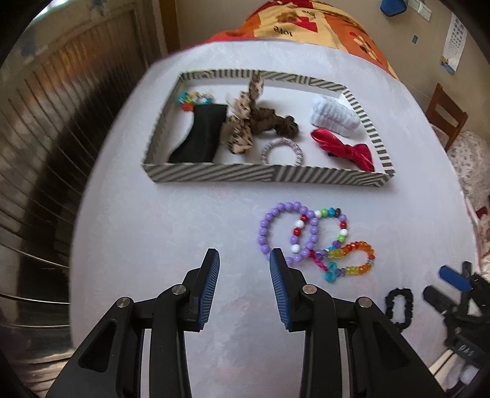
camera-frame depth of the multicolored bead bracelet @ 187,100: 0.263 m
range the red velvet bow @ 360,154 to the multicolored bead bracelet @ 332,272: 0.166 m
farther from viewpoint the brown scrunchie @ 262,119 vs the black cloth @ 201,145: The brown scrunchie
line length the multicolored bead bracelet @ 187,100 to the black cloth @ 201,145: 0.126 m
